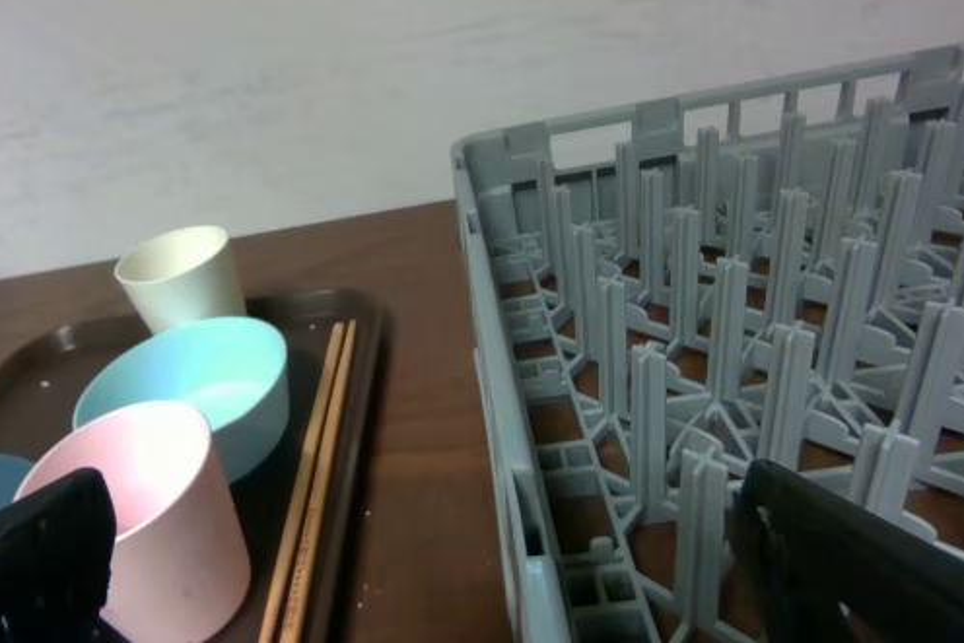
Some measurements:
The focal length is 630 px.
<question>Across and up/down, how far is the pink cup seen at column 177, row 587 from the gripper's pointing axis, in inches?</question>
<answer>3.4 inches left; 4.8 inches down</answer>
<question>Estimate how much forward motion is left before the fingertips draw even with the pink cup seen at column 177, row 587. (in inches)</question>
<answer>3.6 inches</answer>
